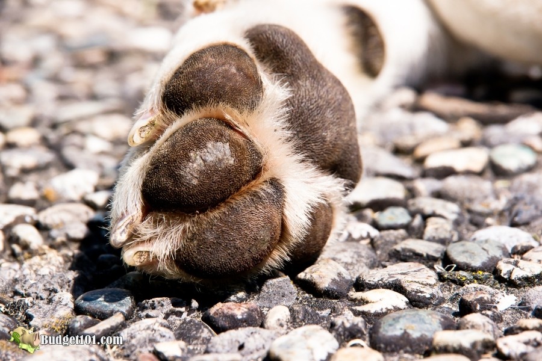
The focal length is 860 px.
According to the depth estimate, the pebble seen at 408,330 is 18.2cm from the camera.
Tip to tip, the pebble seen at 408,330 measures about 1.8cm.
